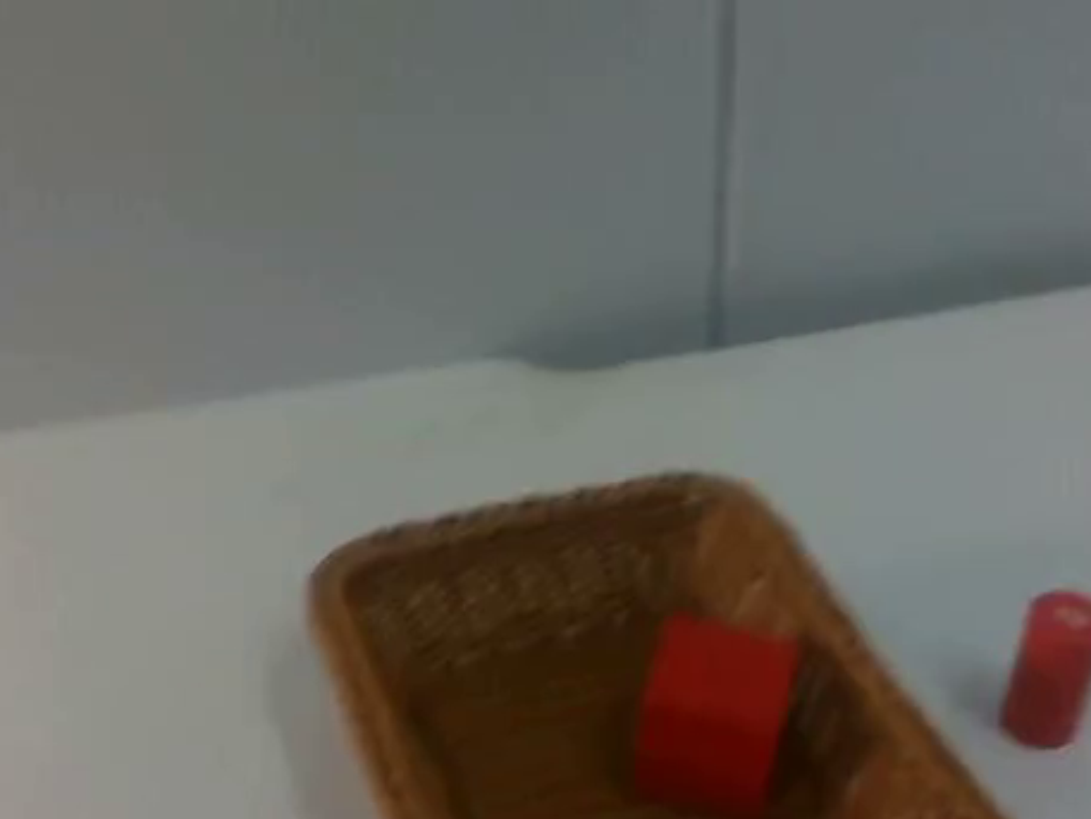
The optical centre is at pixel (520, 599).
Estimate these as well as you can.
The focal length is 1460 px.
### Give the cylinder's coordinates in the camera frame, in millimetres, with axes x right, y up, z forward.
(202, -21, 551)

